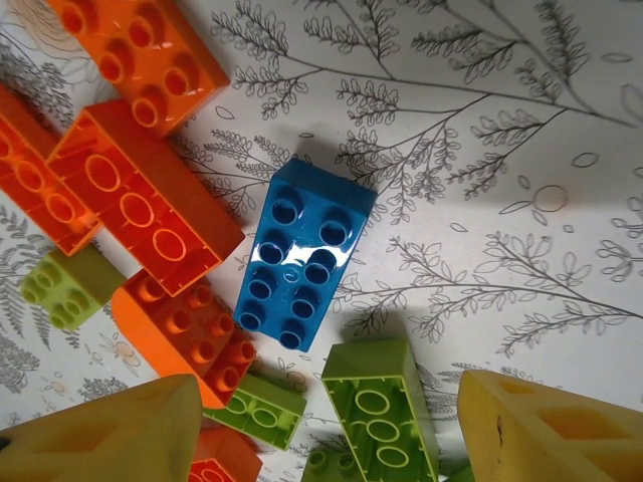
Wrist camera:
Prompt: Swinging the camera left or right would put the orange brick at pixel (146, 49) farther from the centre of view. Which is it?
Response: Right

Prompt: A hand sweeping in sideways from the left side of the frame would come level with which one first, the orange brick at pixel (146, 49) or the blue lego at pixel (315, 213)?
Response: The orange brick

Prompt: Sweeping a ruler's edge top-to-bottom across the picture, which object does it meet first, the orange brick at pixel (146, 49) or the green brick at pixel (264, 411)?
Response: The orange brick

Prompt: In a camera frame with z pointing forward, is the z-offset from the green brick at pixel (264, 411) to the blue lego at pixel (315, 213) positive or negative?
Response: Negative

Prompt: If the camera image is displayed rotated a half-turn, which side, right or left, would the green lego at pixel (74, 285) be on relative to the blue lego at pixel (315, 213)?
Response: Right

